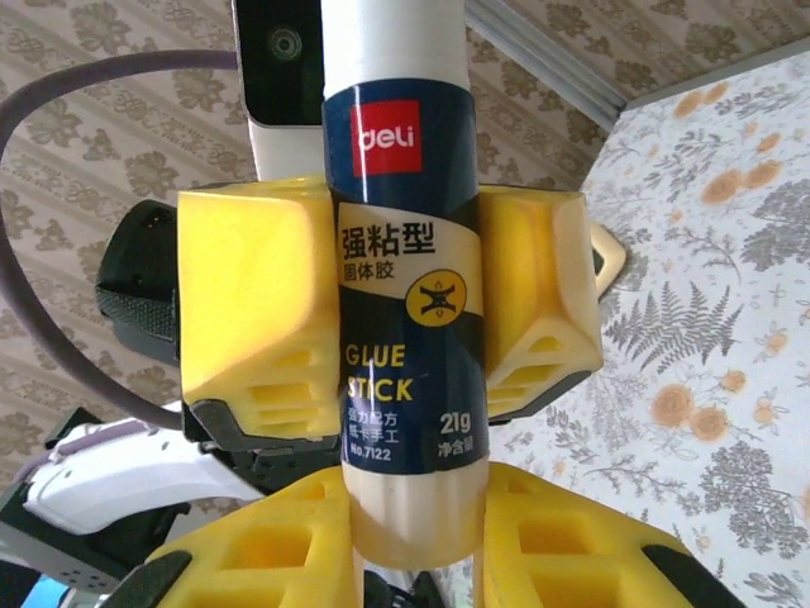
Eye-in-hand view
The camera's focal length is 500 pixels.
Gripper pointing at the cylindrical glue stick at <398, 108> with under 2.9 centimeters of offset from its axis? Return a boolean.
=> false
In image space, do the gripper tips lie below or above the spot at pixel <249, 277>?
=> below
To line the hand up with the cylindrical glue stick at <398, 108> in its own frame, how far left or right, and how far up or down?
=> 0.3 centimeters left and 6.7 centimeters up
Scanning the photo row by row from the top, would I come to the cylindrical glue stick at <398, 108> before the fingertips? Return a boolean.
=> true
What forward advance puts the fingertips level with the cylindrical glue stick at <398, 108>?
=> around 0.6 centimeters
